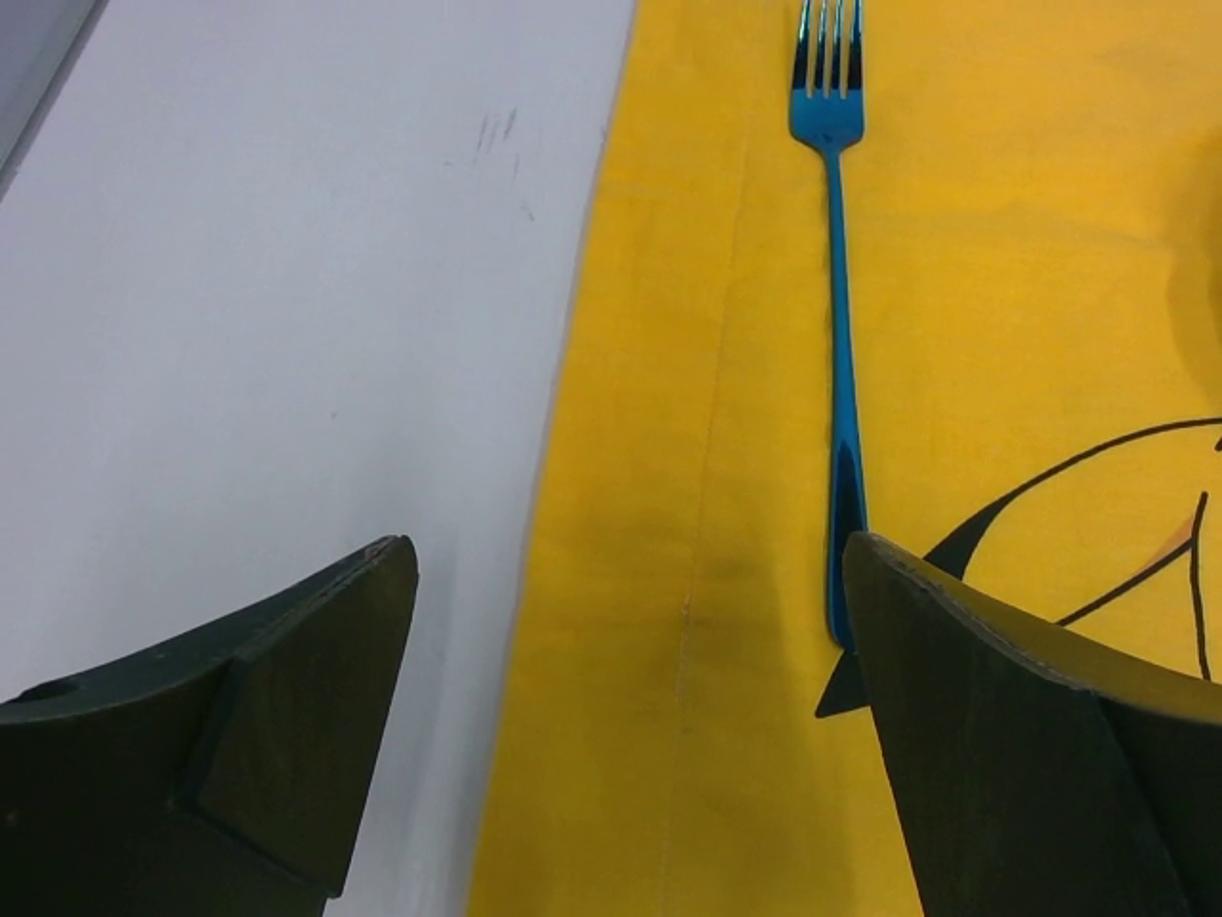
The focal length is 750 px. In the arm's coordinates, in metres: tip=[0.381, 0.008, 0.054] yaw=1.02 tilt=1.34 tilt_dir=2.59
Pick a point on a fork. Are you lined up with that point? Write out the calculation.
Fork: at (825, 100)
Where the gripper would land if lowered vertically: (630, 604)
Error right in the image ≈ 0.064 m
Error up in the image ≈ 0.161 m
Image right, in the arm's axes = (cos(yaw), sin(yaw)) = (cos(1.02), sin(1.02)) = (0.523, 0.852)
Image up, in the arm's axes = (-sin(yaw), cos(yaw)) = (-0.852, 0.523)
Move = error right × image right + error up × image up = 0.064 × (0.523, 0.852) + 0.161 × (-0.852, 0.523) = (-0.104, 0.139) m
Target = tip + move = (0.381, 0.008) + (-0.104, 0.139) = (0.277, 0.147) m
Distance to move = √((-0.104)² + 0.139²) = 0.174 m
Lined up (within 0.02 m)? 0.174 ≥ 0.02, so no
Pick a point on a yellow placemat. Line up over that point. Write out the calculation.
Yellow placemat: at (1033, 180)
Where the gripper would land if lowered vertically: (630, 604)
Error right in the image ≈ 0.124 m
Error up in the image ≈ 0.128 m
Image right, in the arm's axes = (cos(yaw), sin(yaw)) = (cos(1.02), sin(1.02)) = (0.523, 0.852)
Image up, in the arm's axes = (-sin(yaw), cos(yaw)) = (-0.852, 0.523)
Move = error right × image right + error up × image up = 0.124 × (0.523, 0.852) + 0.128 × (-0.852, 0.523) = (-0.044, 0.173) m
Target = tip + move = (0.381, 0.008) + (-0.044, 0.173) = (0.337, 0.181) m
Distance to move = √((-0.044)² + 0.173²) = 0.179 m
Already lined up (within 0.02 m)? 0.179 ≥ 0.02, so no
